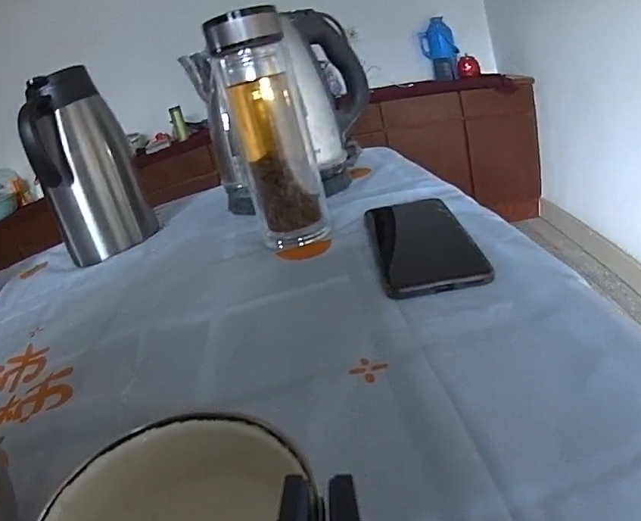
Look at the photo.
distance camera to pixel 576,196: 1.99 m
point-to-point distance pixel 576,196–pixel 166,20: 2.27 m
pixel 449,175 camera range: 2.29 m
pixel 387,248 z distance from camera: 0.36 m
farther one between pixel 166,20 and pixel 435,462: pixel 166,20
estimated depth of pixel 101,71: 2.28 m
